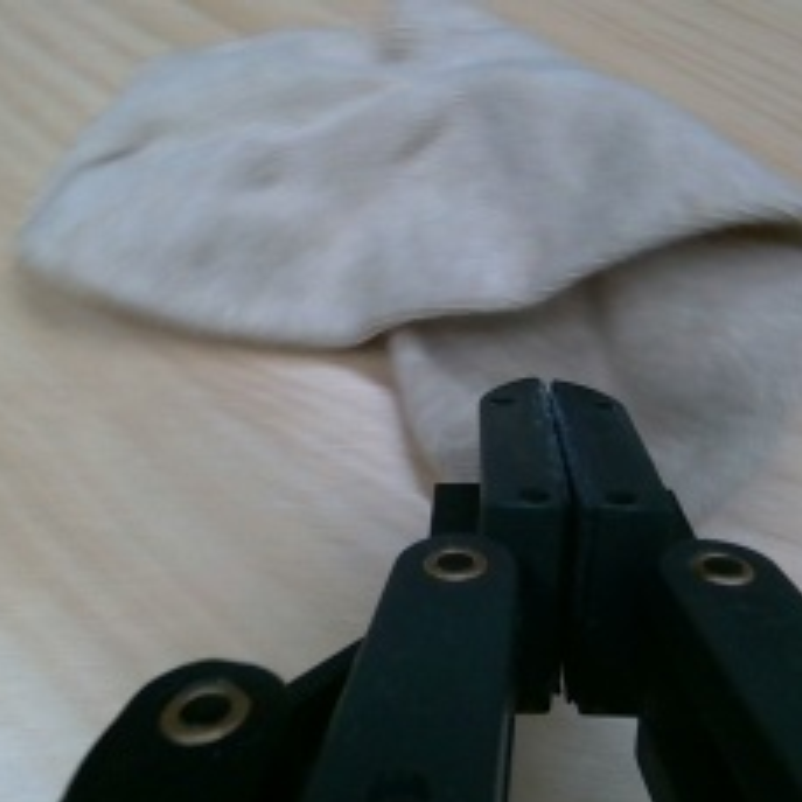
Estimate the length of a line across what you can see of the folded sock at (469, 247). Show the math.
True span ~ 12.1 cm
Edge pixels: (137, 81), (792, 409)
Apparent span = sqrt((792 - 137)**2 + (409 - 81)**2) = 733 px
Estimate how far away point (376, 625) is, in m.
0.06
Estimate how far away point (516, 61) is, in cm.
13.8
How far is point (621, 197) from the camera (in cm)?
11.6
